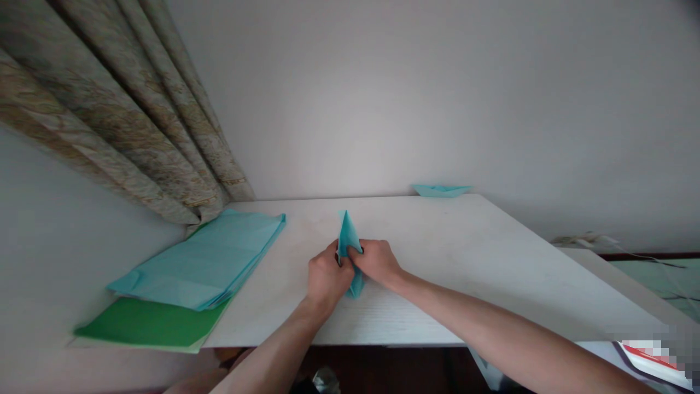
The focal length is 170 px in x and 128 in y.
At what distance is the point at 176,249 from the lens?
0.407 meters

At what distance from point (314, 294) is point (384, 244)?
0.505ft

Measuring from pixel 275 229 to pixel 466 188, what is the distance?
2.123ft

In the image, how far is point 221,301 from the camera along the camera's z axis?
29.9 cm

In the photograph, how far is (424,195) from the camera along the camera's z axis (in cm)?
59.5

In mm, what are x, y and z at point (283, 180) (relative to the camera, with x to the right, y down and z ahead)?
(-229, -55, 636)

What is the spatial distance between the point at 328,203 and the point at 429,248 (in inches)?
13.42

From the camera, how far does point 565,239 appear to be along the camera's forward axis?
3.120 feet

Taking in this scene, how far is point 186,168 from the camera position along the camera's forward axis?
0.345 metres

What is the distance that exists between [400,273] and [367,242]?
81 millimetres

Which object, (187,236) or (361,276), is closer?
(361,276)

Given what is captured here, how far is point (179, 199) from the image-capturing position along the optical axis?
1.272 feet

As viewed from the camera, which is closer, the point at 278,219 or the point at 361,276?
the point at 361,276

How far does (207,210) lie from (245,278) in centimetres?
26.1

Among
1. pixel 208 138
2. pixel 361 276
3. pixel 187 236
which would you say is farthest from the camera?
pixel 187 236

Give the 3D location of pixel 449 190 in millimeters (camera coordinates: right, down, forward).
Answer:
(362, -4, 589)

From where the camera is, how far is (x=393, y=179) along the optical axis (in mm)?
598

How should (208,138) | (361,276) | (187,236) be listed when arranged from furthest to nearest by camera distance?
1. (187,236)
2. (208,138)
3. (361,276)

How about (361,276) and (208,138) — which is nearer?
(361,276)

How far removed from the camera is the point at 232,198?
2.027ft

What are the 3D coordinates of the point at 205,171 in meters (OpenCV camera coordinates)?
(-0.326, -0.063, 0.395)

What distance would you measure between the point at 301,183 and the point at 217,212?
0.900 feet

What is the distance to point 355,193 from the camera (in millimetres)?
602
